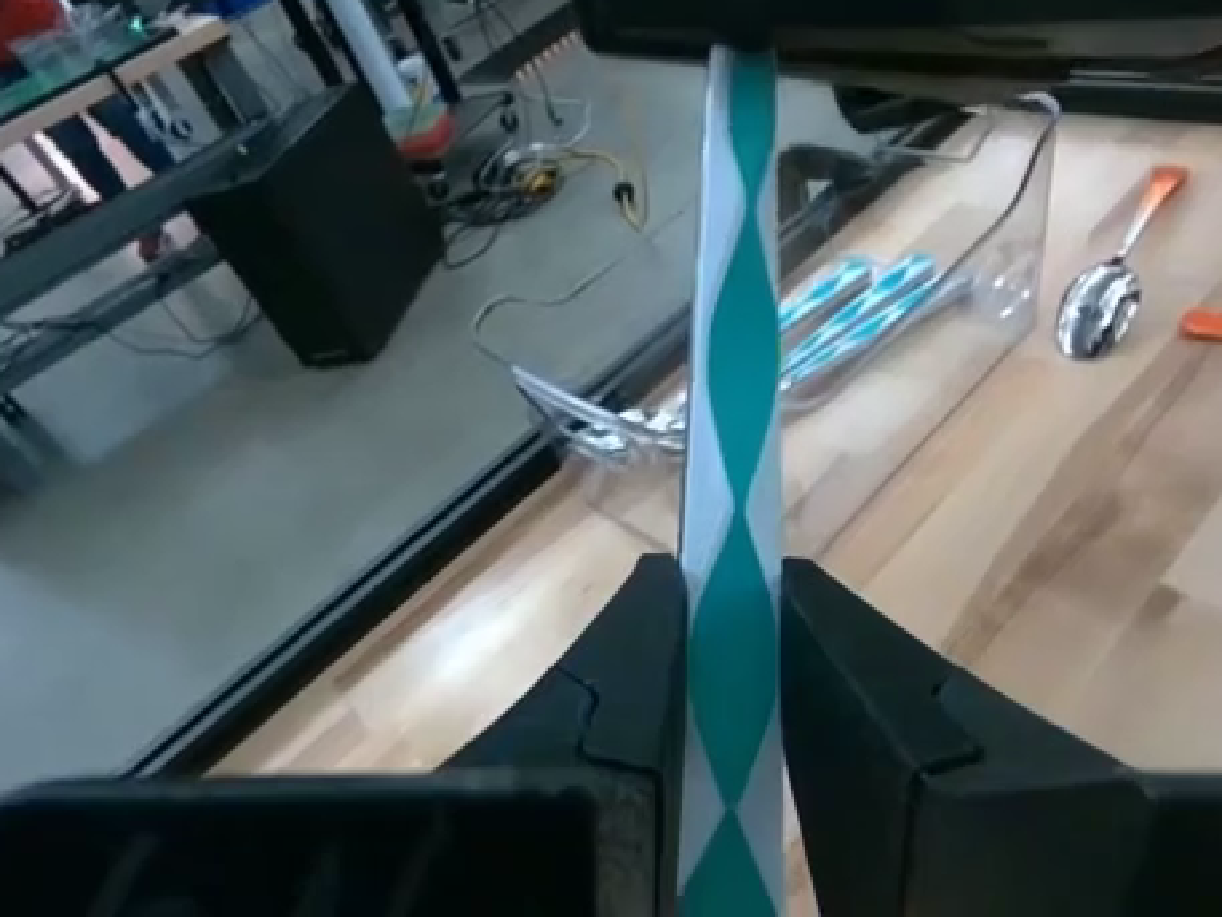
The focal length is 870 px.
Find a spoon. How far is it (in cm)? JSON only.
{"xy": [1103, 298], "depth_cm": 41.9}
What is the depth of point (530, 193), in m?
2.924
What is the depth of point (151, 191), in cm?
233.0
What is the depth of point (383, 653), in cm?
41.5
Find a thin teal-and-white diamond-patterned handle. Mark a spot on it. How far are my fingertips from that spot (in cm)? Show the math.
Where the fingertips would meet: at (729, 595), depth: about 11.0 cm
Thin teal-and-white diamond-patterned handle: at (734, 498), depth: about 9.9 cm
Forward = object depth - fingertip depth = 9.9 - 11.0 = -1.1 cm
Right of the fingertips: about 0.0 cm
Down from the fingertips: about -1.3 cm
Straight-line distance = sqrt(forward^2 + right^2 + down^2) = sqrt((-1.1)^2 + 0.0^2 + (-1.3)^2) = 1.7 cm
